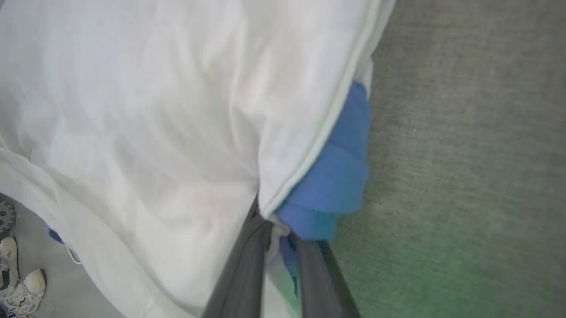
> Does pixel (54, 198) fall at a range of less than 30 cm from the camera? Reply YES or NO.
YES
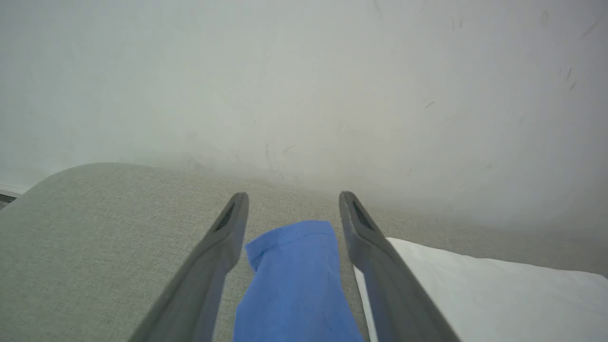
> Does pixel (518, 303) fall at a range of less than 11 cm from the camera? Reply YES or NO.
NO
